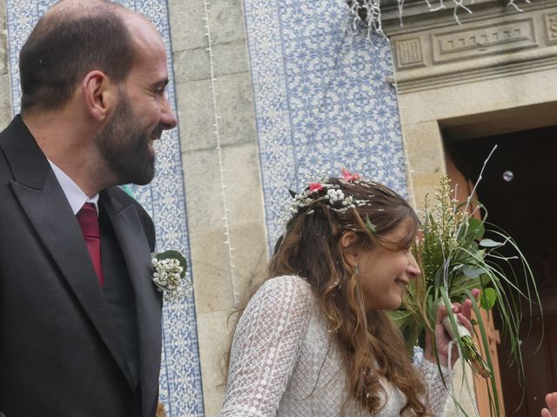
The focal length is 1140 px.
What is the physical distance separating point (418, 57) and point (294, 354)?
382cm

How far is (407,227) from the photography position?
3186 millimetres

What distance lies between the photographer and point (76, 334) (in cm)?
225

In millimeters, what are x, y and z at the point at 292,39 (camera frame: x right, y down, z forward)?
(84, -990, 6645)

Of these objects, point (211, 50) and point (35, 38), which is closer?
point (35, 38)

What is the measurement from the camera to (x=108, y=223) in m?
2.57

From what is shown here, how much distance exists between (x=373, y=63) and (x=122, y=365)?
439 centimetres

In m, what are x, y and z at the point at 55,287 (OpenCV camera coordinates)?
(-0.44, 0.16, 2.25)

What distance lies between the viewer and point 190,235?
6488 mm

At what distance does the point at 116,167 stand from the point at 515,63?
164 inches

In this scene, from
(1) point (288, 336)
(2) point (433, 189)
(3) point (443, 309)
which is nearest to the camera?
(1) point (288, 336)

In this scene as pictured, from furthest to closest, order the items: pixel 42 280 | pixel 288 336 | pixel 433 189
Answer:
pixel 433 189
pixel 288 336
pixel 42 280

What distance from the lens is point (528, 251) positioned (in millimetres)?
7602

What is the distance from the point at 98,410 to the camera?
2.27 m

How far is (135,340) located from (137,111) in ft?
1.62

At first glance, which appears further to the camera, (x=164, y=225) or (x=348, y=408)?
(x=164, y=225)

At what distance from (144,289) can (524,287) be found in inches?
214

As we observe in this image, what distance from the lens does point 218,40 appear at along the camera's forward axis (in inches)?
264

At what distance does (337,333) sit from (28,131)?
39.8 inches

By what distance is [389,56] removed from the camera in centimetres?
644

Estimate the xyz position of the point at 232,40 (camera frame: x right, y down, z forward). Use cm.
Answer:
(-27, -99, 669)

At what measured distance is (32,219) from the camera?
2289mm

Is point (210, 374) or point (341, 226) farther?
point (210, 374)
